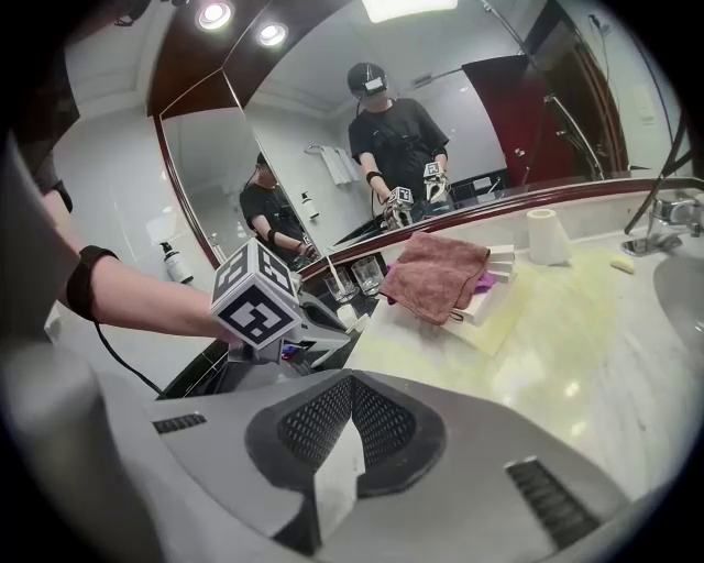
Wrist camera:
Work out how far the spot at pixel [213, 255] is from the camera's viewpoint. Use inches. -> 20.6 inches
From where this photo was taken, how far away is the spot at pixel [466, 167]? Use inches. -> 64.5 inches
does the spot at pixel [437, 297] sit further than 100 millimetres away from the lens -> yes
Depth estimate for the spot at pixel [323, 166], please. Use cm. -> 119.1 centimetres
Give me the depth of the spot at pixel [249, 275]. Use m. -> 0.119 metres
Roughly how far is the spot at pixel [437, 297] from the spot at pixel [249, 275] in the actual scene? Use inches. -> 9.3 inches
